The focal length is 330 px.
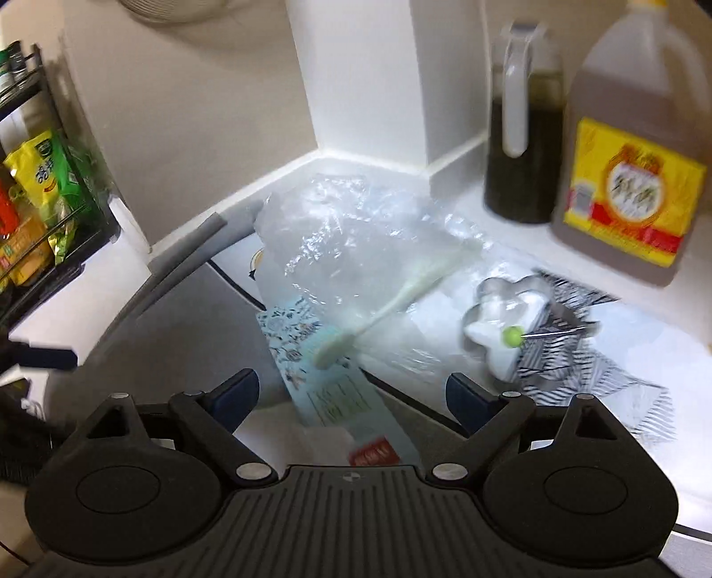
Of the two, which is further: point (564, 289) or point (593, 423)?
point (564, 289)

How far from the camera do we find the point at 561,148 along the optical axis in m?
0.226

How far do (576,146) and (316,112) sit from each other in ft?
0.847

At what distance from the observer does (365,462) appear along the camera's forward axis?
157mm

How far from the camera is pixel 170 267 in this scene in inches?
10.62

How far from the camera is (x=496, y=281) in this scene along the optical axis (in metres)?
0.210

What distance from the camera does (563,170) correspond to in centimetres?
22.5

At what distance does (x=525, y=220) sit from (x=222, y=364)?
292 millimetres

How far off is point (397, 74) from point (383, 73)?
13 millimetres

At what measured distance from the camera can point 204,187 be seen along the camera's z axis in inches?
11.05

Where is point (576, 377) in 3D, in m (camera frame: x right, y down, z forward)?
(0.132, 0.048, 0.163)

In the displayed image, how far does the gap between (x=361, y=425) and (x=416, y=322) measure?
0.079m

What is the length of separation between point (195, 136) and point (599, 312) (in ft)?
1.154

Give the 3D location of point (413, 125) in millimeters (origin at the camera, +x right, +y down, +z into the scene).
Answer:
(51, -149, 258)

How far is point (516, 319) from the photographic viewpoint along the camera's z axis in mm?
200

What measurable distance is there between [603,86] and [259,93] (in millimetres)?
301

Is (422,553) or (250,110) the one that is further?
(250,110)

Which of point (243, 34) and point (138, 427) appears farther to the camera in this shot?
point (243, 34)

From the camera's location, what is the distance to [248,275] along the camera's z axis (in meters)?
0.279

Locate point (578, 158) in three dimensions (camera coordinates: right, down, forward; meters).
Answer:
(0.174, -0.108, 0.201)

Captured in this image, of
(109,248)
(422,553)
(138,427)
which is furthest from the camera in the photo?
(109,248)

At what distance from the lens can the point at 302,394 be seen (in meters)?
0.188

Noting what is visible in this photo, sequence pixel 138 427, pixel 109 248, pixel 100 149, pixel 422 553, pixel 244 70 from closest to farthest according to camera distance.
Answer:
pixel 422 553, pixel 138 427, pixel 100 149, pixel 244 70, pixel 109 248
